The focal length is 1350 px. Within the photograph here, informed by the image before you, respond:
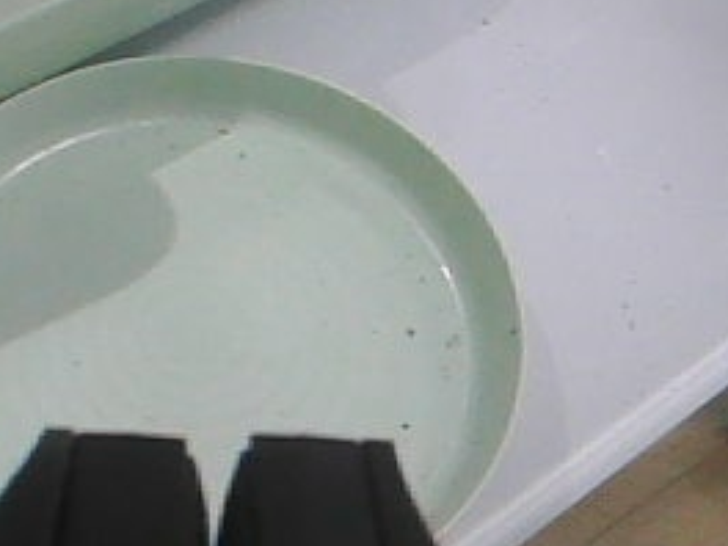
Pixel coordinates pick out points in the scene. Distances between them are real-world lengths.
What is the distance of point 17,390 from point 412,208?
13.3 centimetres

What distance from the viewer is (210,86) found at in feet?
1.403

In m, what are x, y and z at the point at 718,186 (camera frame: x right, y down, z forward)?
(0.114, -0.029, 0.455)

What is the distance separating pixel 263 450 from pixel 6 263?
11.70 inches

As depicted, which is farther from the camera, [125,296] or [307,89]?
[307,89]

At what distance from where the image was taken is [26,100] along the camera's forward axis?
1.323 feet

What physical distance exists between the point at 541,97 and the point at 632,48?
0.141 ft

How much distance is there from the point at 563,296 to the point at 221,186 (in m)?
0.110

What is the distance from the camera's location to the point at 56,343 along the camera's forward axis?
0.380m

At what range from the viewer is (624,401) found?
0.404 m

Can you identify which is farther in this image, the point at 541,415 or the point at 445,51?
the point at 445,51

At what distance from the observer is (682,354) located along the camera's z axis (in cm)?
41.6

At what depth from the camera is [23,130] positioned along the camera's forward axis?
406 millimetres

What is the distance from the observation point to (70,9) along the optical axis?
1.266 ft

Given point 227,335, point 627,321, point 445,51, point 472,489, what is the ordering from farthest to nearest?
point 445,51 → point 627,321 → point 227,335 → point 472,489

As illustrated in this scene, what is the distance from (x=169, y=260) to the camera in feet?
1.316

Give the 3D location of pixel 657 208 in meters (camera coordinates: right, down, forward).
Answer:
(0.093, -0.021, 0.446)

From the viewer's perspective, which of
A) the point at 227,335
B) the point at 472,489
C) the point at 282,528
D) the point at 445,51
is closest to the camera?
the point at 282,528

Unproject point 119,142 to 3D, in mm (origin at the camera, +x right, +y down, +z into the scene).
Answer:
(-77, -41, 421)

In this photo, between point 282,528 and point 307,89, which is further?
point 307,89

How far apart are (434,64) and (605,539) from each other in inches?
33.42

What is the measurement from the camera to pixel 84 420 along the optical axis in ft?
1.210

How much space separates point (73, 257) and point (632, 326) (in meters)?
0.169
